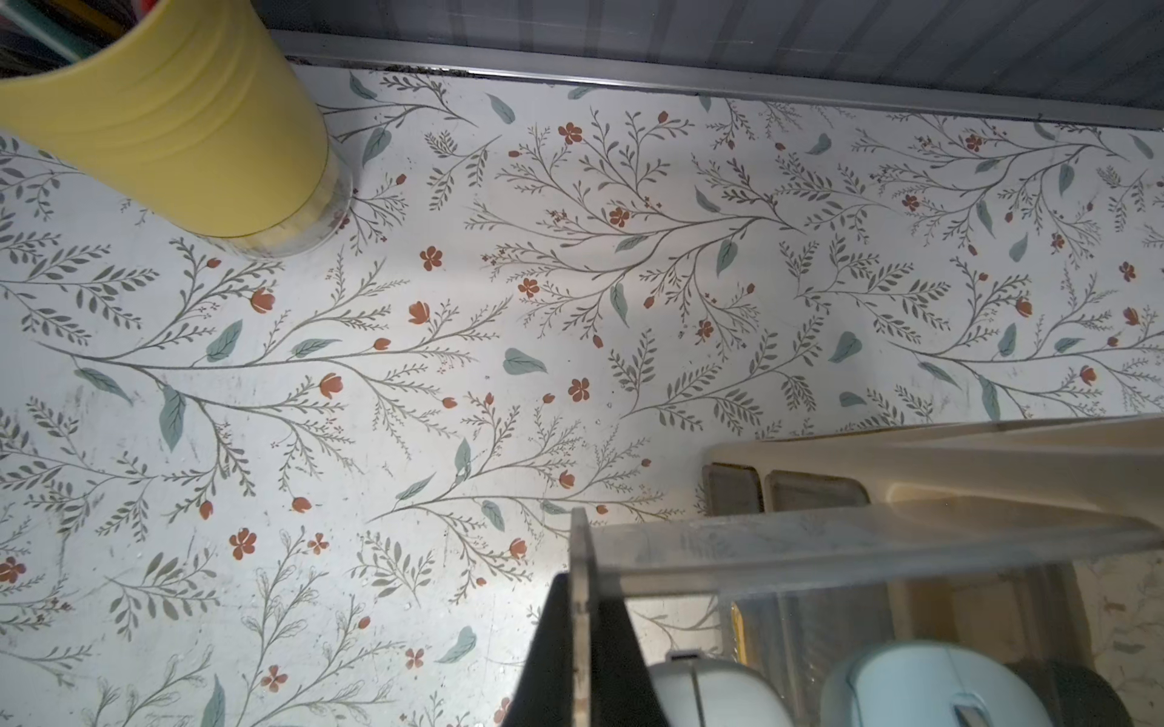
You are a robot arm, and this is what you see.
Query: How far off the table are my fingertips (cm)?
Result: The fingertips are 19.4 centimeters off the table.
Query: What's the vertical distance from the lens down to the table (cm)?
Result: The camera is 29.5 centimeters above the table.
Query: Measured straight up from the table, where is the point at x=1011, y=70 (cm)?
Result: Relative to the table, the height of the point at x=1011, y=70 is 2.3 centimeters.
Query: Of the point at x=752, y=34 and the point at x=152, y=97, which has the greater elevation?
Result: Of the point at x=752, y=34 and the point at x=152, y=97, the point at x=152, y=97 is higher.
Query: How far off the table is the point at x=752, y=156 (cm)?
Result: The point at x=752, y=156 is 0.0 centimeters above the table.
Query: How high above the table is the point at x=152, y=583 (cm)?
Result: Relative to the table, the height of the point at x=152, y=583 is 0.0 centimeters.
